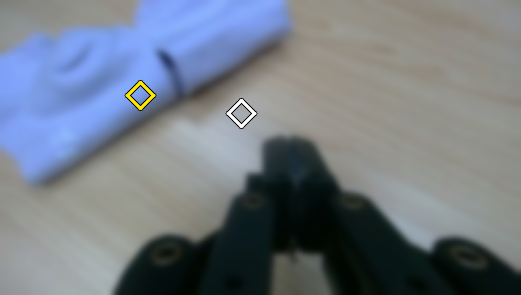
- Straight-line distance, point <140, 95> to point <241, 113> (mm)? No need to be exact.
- The distance is about 58mm.
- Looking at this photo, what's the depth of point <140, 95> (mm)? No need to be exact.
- Point <140, 95> sits about 149mm away.
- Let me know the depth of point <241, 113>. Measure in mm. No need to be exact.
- It's 161mm away.
